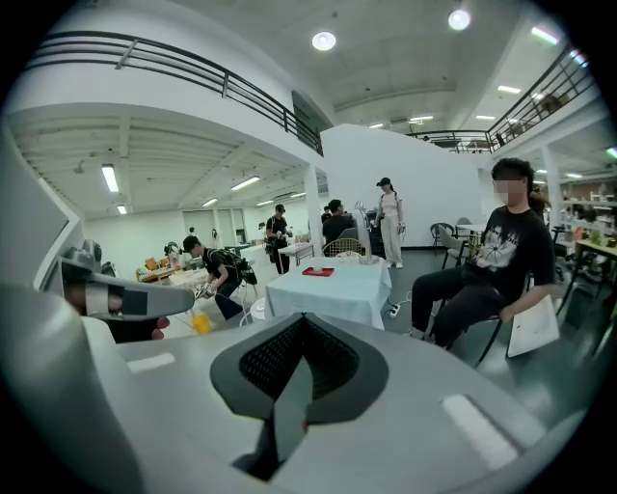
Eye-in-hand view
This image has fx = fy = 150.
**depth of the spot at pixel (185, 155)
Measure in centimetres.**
204.0 centimetres.

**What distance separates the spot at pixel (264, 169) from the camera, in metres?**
3.705 metres.

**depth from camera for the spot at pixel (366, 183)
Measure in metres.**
About 3.396 metres from the camera.

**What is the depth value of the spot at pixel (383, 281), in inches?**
That's 34.5 inches.

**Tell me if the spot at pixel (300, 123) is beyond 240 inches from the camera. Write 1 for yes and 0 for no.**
0

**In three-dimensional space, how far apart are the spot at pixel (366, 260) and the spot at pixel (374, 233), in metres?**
Roughly 2.158 metres.

